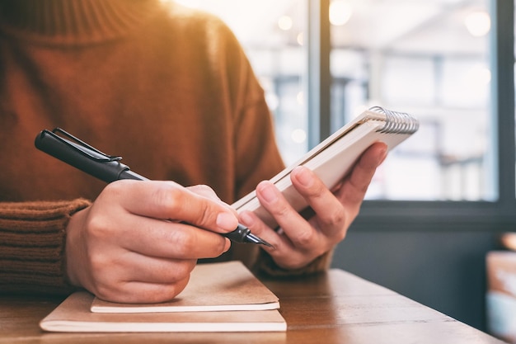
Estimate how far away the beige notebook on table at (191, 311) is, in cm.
43.8
